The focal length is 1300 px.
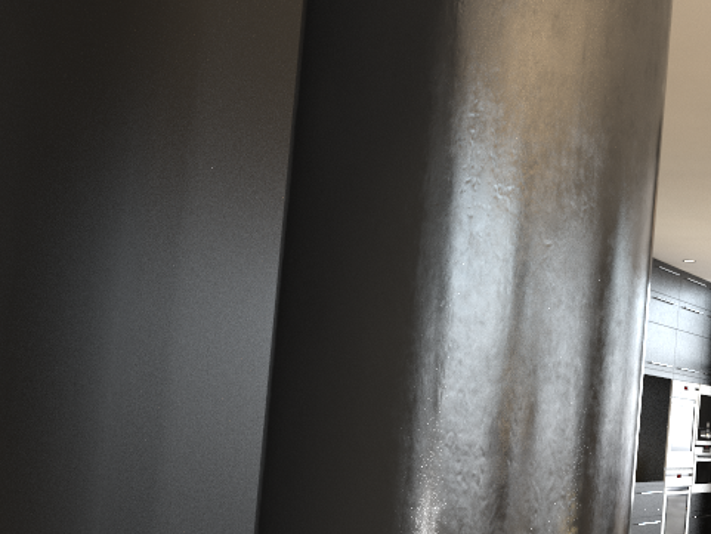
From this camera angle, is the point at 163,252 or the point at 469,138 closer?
the point at 469,138

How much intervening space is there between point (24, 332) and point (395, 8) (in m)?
0.66

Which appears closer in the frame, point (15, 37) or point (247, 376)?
point (15, 37)

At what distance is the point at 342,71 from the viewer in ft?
5.89

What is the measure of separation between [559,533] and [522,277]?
0.34 meters

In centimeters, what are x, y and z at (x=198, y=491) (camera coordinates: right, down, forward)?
(-25, 37, 213)

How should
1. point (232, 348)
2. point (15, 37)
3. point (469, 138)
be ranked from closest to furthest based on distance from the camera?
point (15, 37)
point (469, 138)
point (232, 348)

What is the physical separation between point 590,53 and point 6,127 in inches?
30.6

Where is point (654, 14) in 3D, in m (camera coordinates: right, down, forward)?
(0.42, -0.35, 1.83)

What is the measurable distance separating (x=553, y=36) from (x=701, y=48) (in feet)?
8.96

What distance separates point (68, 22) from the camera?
1503mm

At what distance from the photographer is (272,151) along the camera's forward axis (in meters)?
2.46

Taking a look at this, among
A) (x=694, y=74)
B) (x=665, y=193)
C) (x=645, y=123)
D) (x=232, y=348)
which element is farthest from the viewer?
(x=665, y=193)

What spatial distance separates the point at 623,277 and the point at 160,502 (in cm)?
75

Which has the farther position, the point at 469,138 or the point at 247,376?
the point at 247,376

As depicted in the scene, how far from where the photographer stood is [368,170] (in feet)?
5.71

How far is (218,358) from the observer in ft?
7.17

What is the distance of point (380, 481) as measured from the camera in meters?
1.67

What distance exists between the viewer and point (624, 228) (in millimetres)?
1772

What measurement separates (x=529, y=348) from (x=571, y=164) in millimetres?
250

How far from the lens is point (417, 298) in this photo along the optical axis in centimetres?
169

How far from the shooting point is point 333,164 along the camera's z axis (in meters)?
1.79

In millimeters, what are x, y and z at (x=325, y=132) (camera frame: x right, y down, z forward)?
(-39, -183, 1805)
